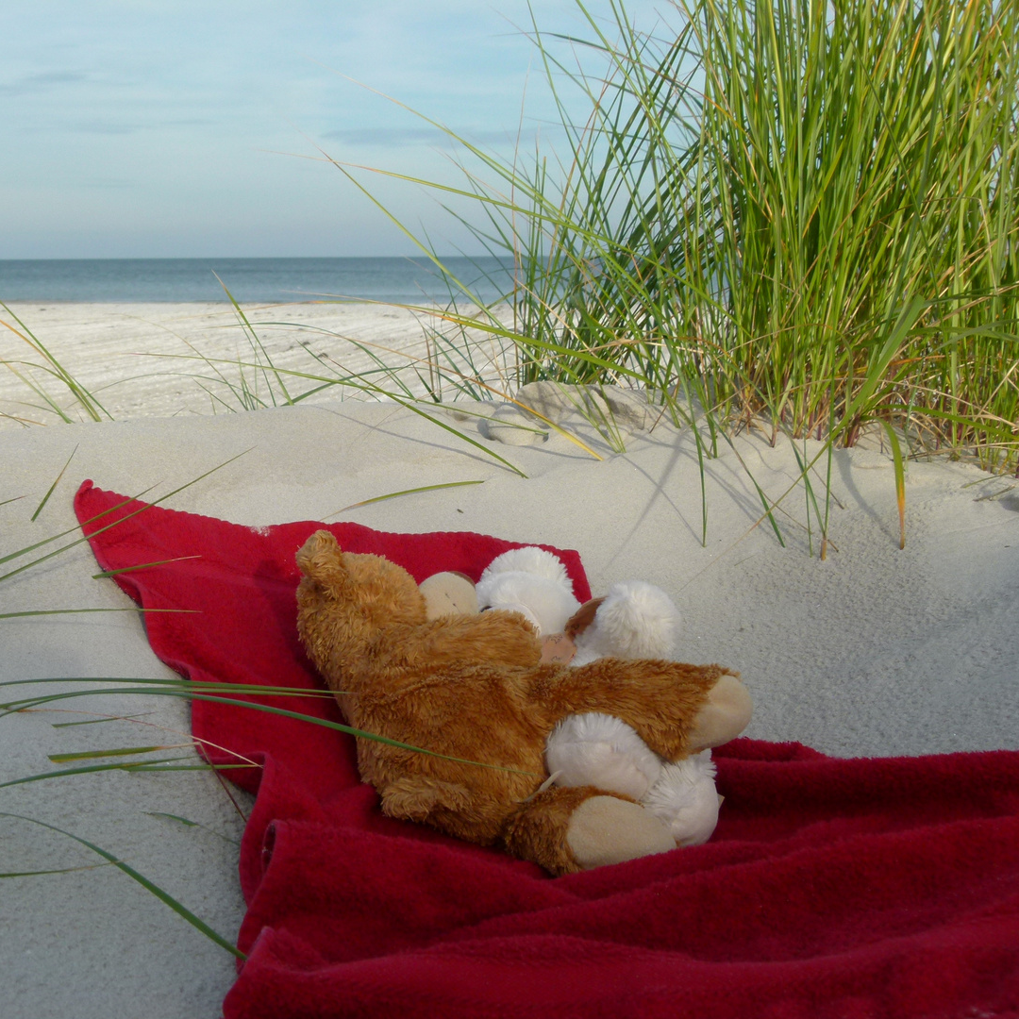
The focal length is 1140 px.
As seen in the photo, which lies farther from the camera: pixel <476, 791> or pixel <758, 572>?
Pixel <758, 572>.

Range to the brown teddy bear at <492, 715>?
64.3 cm.

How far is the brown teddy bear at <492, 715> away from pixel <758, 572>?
39.8 cm.

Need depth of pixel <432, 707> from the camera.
65.4 cm.

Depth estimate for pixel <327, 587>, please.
72.5 cm.

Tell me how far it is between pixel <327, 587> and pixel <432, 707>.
11.5 cm.

